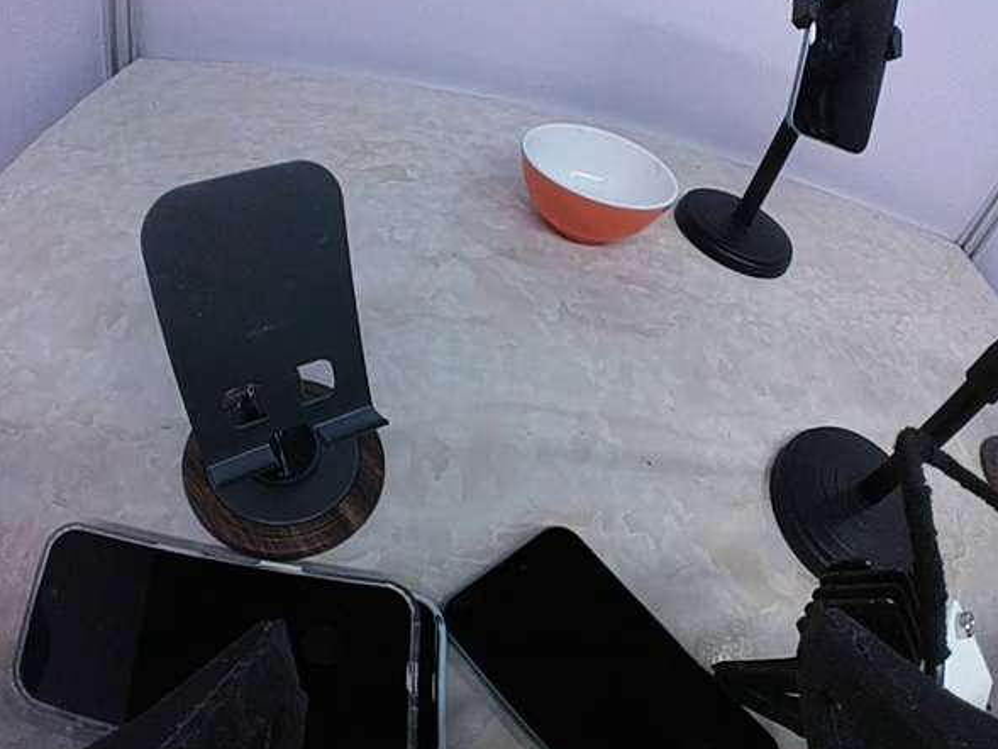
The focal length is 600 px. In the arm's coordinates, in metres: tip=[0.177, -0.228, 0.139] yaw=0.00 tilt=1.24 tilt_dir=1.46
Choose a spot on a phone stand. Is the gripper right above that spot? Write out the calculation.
Phone stand: pixel (244, 249)
Spot straight below the gripper: (448, 742)
Gap right in the image: about -0.090 m
Gap up in the image: about 0.113 m
Image right, in the arm's axes = (cos(yaw), sin(yaw)) = (cos(0.00), sin(0.00)) = (1.000, 0.000)
Image up, in the arm's axes = (-sin(yaw), cos(yaw)) = (0.000, 1.000)
Move = gap right * image right + gap up * image up = -0.090 * (1.000, 0.000) + 0.113 * (0.000, 1.000) = (-0.090, 0.113) m
Goal = tip + move = (0.177, -0.228) + (-0.090, 0.113) = (0.087, -0.115) m
Length of the move = sqrt((-0.090)^2 + 0.113^2) = 0.144 m
Lined up (within 0.02 m)? 0.144 >= 0.02, so no
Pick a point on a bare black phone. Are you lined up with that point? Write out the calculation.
Bare black phone: pixel (595, 676)
Spot straight below the gripper: (448, 742)
Gap right in the image: about 0.057 m
Gap up in the image: about 0.029 m
Image right, in the arm's axes = (cos(yaw), sin(yaw)) = (cos(0.00), sin(0.00)) = (1.000, 0.000)
Image up, in the arm's axes = (-sin(yaw), cos(yaw)) = (0.000, 1.000)
Move = gap right * image right + gap up * image up = 0.057 * (1.000, 0.000) + 0.029 * (0.000, 1.000) = (0.057, 0.029) m
Goal = tip + move = (0.177, -0.228) + (0.057, 0.029) = (0.234, -0.199) m
Length of the move = sqrt(0.057^2 + 0.029^2) = 0.064 m
Lined up (within 0.02 m)? 0.064 >= 0.02, so no
